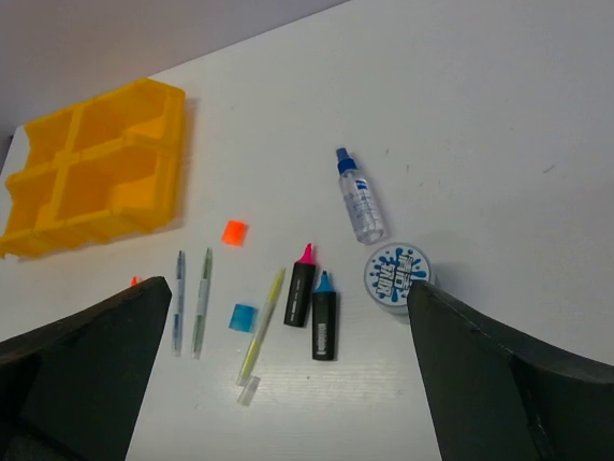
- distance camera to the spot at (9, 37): 71.1 centimeters
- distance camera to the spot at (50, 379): 8.1 centimeters
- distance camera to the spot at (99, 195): 68.9 centimeters
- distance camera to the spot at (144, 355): 12.8 centimeters
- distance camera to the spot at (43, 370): 7.9 centimeters
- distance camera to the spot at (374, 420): 41.2 centimeters
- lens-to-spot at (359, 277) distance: 47.5 centimeters
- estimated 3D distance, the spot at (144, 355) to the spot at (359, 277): 36.4 centimeters
